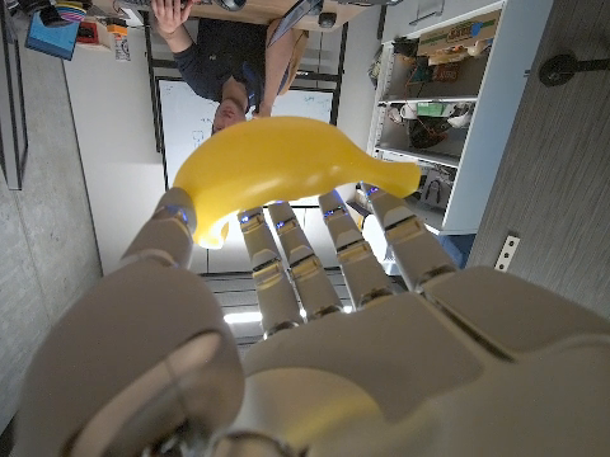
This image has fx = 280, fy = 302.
Query: Where in the image do you see a toy banana, and how far from the camera (in centimetres)? Write none for anything that's not in the picture.
Result: (276, 158), 12cm
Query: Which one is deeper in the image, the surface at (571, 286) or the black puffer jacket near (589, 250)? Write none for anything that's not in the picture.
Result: none
Query: From where this photo was taken, how far away is the surface at (178, 47)? Measure in centimetres. Roughly is fine.
Result: about 112cm
